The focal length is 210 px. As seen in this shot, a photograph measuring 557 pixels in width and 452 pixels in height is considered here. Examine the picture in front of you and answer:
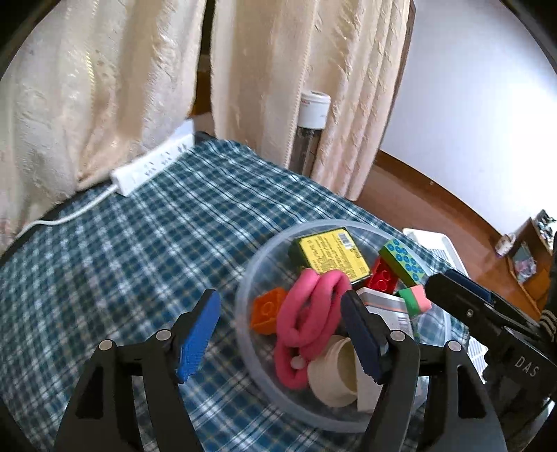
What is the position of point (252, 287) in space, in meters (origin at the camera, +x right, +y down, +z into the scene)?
(-0.024, 0.047, 0.186)

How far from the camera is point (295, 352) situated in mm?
158

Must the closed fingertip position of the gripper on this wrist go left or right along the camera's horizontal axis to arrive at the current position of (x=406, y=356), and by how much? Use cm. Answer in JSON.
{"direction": "right", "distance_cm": 4.6}

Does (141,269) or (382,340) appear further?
(141,269)

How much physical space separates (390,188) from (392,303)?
6.910ft

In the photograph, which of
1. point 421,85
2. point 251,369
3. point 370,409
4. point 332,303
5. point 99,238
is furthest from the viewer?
point 421,85

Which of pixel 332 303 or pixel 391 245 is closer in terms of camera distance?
pixel 332 303

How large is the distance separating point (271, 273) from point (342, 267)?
72 mm

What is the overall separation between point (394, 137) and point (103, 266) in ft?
8.71

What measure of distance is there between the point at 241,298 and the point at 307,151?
0.57 meters

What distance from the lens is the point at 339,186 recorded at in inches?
51.45

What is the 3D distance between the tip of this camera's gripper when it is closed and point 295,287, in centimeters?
3.5

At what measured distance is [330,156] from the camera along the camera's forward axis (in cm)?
104.0

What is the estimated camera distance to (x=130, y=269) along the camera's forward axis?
0.20 metres

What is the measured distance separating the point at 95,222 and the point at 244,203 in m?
0.25

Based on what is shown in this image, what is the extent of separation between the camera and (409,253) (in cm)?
22.0

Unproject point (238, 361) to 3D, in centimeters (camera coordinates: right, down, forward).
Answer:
(-3.5, 10.9, 16.1)

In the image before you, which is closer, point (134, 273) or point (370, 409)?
point (370, 409)

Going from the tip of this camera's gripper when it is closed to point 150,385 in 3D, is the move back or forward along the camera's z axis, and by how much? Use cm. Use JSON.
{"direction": "back", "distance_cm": 8.5}

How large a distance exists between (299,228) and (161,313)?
0.17 m

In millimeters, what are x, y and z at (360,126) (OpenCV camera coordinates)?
(443, -593, 1001)

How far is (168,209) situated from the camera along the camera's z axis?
0.918 feet

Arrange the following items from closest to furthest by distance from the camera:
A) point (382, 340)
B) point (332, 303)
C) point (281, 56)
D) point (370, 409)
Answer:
point (382, 340)
point (370, 409)
point (332, 303)
point (281, 56)

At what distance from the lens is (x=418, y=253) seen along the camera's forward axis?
0.881 ft

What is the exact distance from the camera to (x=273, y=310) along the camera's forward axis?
171 mm

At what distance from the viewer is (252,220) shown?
277 mm

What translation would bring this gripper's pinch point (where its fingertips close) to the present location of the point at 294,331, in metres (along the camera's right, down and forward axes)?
(0.011, 0.034, 0.010)
